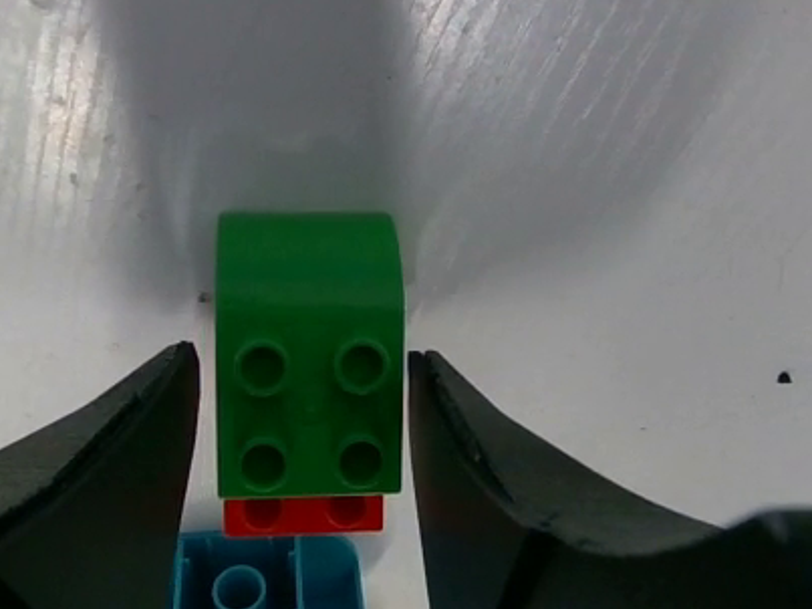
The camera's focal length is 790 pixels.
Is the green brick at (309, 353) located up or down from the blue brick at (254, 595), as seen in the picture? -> Up.
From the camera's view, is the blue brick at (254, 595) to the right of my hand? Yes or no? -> No.
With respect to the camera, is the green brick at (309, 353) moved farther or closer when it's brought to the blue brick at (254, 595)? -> Farther.
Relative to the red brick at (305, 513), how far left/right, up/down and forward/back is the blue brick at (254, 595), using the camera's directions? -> 0.01 meters to the left, then 0.04 meters down, then 0.05 meters forward.
